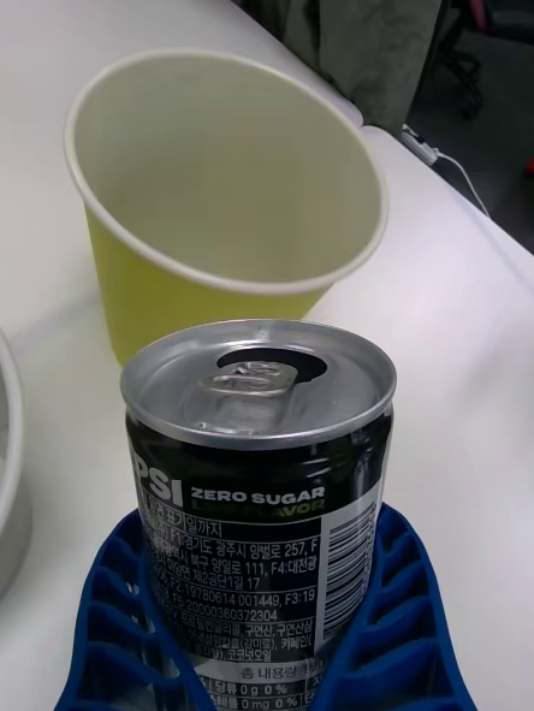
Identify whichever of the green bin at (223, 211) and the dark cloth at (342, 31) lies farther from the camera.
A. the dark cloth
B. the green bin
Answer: A
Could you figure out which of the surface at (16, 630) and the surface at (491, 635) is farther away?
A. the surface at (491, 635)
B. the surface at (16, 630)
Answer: A
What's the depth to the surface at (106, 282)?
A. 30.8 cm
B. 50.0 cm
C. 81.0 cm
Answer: A
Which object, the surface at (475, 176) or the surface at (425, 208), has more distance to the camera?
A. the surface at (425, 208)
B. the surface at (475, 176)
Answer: B
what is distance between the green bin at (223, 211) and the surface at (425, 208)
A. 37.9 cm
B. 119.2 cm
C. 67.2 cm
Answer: A
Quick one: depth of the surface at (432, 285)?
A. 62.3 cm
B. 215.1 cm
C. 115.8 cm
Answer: A
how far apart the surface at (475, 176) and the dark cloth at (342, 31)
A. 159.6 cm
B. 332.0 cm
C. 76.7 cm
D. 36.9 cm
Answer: A
